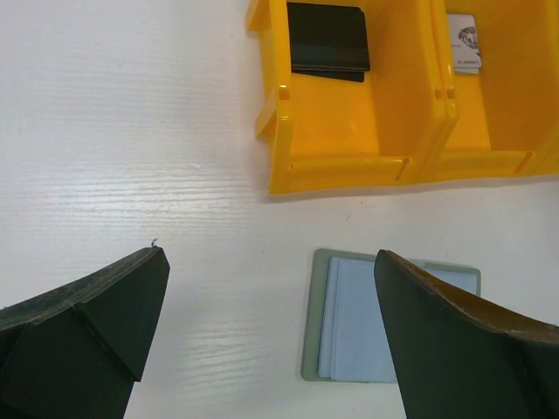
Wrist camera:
Input: Could you estimate how far the orange tray at column 342, row 166 is from the camera? Tell me briefly.
Output: About 0.268m from the camera.
Input: Please estimate how far the orange tray at column 342, row 166 lies from point column 532, row 298. Tell me briefly.
Output: Straight line: 0.246m.
Input: What's the camera depth reading for point column 201, row 398? Tell me briefly.
Output: 0.272m or so.
Input: Check which of point column 532, row 298 and point column 443, row 309 is farther from the camera. Answer in a sentence.
Output: It's point column 532, row 298.
Input: Distance, point column 197, row 58 to point column 443, row 309? Tell me briefly.
Output: About 0.276m apart.
Input: Need depth of point column 521, row 19 from the camera. Tell me briefly.
Output: 0.321m from the camera.
Input: Compared to point column 120, row 296, how much farther from the lens is point column 197, row 58? Tell me briefly.
Output: Roughly 0.191m.
Input: I need to know: is point column 206, row 24 over 0.2m from the camera? Write 1 for yes and 0 for no.
Output: 1
